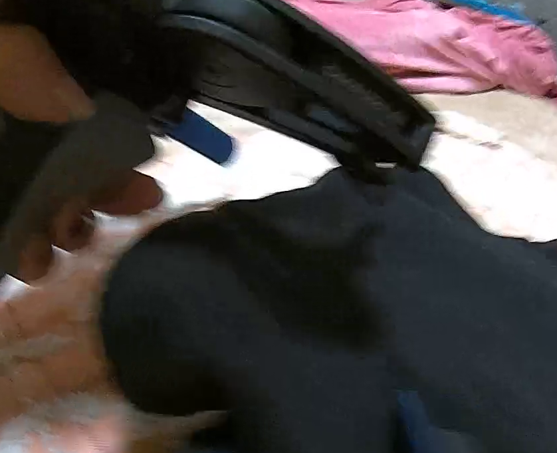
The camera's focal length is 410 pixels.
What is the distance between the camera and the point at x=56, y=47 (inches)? It's about 3.3 in away.
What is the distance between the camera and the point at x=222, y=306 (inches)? It's about 5.0 in away.
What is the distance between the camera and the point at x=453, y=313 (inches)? It's about 6.0 in away.
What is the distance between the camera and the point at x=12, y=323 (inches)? It's about 6.2 in away.
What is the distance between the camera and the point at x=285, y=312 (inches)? It's about 5.2 in away.
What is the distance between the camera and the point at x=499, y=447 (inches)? It's about 4.1 in away.
